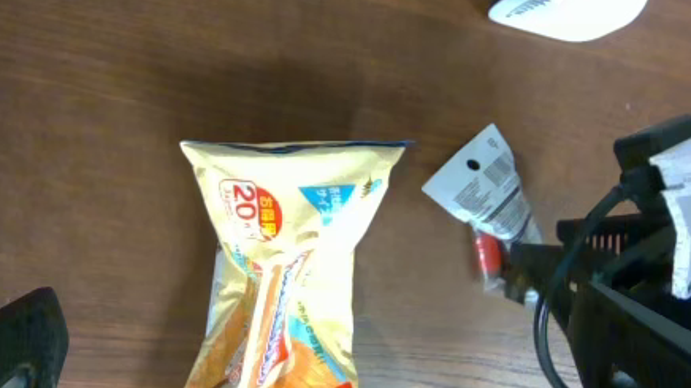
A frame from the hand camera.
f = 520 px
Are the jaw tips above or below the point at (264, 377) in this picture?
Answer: Above.
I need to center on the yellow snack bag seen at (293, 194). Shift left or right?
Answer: Left.
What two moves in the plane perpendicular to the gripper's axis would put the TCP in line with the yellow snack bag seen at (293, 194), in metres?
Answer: Left 0.015 metres; down 0.084 metres.
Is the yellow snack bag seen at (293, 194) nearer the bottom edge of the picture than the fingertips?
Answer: No.
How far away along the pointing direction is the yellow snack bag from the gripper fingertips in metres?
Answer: ~0.170 metres.
